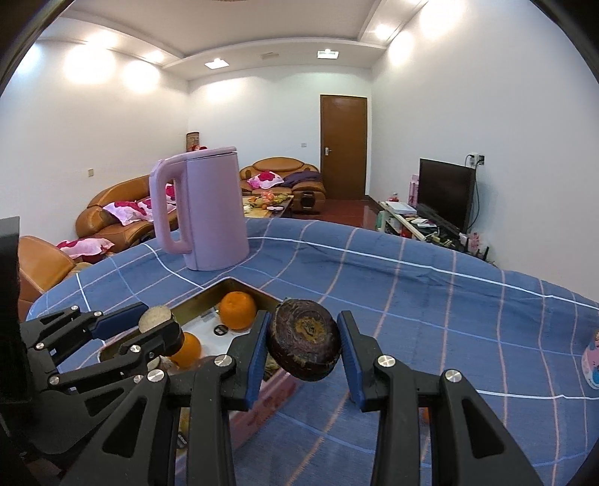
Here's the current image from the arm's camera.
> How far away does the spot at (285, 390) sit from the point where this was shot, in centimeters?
About 17.2 cm.
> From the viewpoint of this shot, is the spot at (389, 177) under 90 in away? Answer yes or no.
no
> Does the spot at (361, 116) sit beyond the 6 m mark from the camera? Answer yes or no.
no
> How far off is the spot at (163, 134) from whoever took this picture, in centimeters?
Maybe 296.6 cm.
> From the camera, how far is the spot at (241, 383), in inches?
Approximately 2.7 in.
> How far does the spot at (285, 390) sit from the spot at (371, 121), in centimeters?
Close to 454.2 cm.
